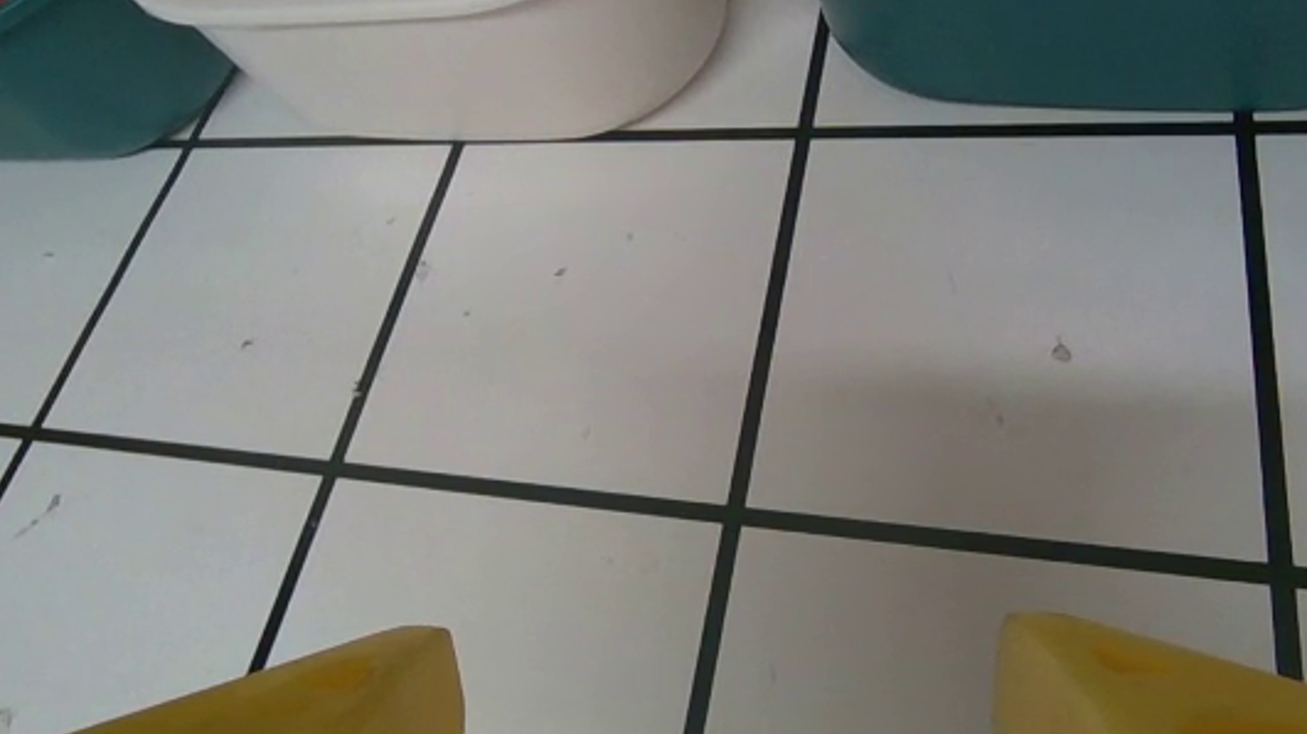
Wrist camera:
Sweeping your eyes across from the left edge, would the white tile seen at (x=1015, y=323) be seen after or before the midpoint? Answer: after
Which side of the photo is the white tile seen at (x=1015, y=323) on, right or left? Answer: right
